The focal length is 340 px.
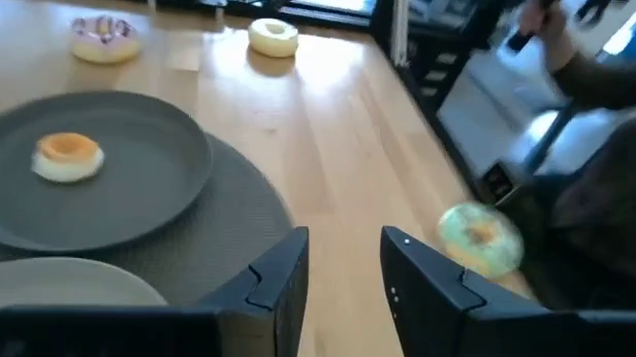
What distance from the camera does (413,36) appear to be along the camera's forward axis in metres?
0.704

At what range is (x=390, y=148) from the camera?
17.61 inches

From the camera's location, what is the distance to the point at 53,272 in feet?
0.739

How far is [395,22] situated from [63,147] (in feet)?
1.847

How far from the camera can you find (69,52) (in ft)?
1.379

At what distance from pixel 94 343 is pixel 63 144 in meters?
0.327

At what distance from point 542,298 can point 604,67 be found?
0.396 meters

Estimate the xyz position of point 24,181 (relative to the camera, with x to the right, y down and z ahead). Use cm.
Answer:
(-25.1, 0.2, 28.1)

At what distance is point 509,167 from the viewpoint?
385mm

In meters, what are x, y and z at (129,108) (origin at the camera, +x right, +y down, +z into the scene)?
(-0.205, -0.076, 0.361)

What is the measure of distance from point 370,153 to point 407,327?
0.355 meters

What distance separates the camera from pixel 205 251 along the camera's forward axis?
11.14 inches

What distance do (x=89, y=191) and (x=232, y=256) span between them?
0.140 m

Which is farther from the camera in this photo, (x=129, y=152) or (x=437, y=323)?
(x=129, y=152)

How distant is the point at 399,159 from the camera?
0.436 metres

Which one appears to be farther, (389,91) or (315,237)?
(389,91)

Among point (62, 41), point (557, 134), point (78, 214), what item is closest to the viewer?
point (78, 214)

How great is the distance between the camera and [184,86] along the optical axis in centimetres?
42.9

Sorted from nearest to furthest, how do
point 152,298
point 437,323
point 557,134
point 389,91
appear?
point 437,323 < point 152,298 < point 389,91 < point 557,134

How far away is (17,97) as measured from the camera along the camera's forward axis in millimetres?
348

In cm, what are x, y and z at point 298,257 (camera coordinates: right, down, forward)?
(-0.5, 1.9, 7.9)

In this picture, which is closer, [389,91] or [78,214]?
[78,214]

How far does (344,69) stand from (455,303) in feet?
1.776
